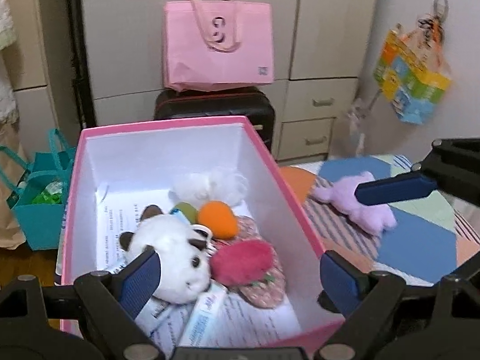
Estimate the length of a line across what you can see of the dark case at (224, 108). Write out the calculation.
Physical span ~ 36.8 cm
Edge pixels: (161, 91), (274, 122)
Span in the image = sqrt((274 - 161)**2 + (122 - 91)**2) = 117 px
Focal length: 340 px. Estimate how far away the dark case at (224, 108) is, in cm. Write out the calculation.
Depth = focal length * physical span / span in the image = 340 * 36.8 / 117 = 106.9 cm
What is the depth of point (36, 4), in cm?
83.2
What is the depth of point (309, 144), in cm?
145.6
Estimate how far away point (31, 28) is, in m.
0.876
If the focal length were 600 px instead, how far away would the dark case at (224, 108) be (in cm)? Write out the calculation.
Depth = focal length * physical span / span in the image = 600 * 36.8 / 117 = 188.7 cm
